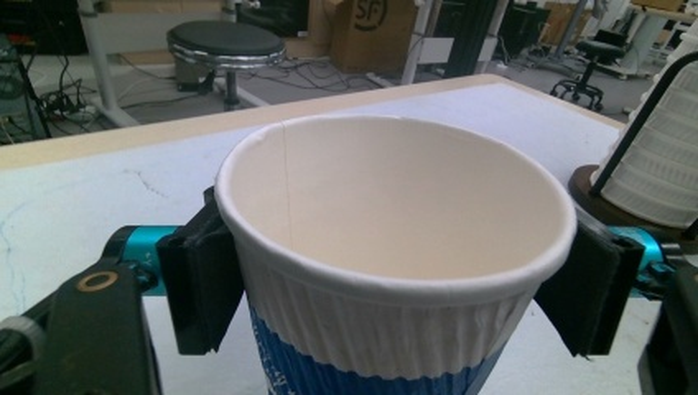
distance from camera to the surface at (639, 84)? About 335.6 centimetres
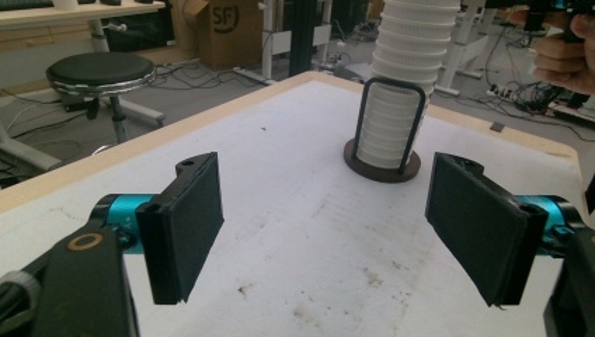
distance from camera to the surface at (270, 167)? About 40.6 centimetres
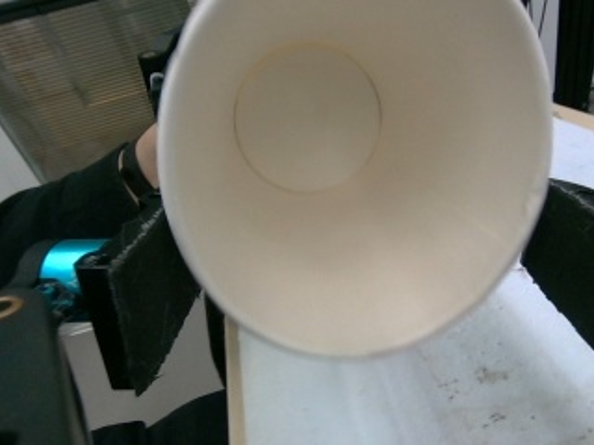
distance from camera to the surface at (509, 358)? About 27.6 centimetres
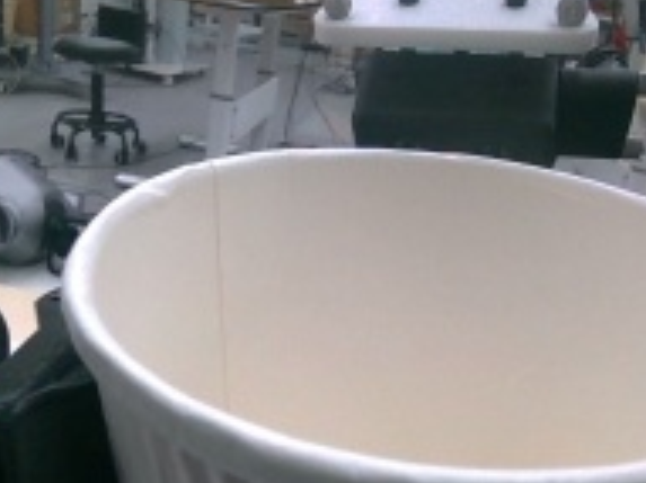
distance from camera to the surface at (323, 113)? About 375.9 centimetres
